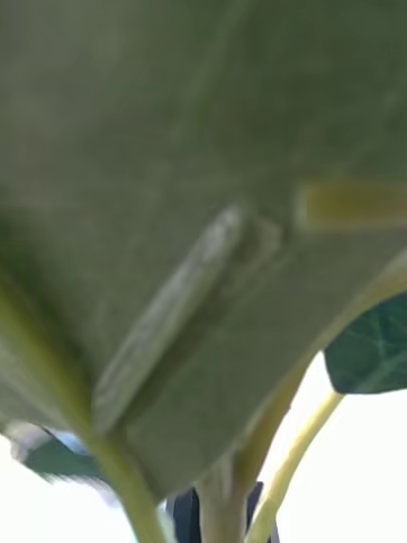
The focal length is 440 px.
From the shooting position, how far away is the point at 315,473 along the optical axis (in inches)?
9.72

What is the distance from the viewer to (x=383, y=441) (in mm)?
233

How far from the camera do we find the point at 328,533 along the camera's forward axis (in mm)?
236

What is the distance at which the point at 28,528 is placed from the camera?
0.330 metres

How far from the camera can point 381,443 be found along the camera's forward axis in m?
0.233

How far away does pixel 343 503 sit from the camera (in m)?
0.236
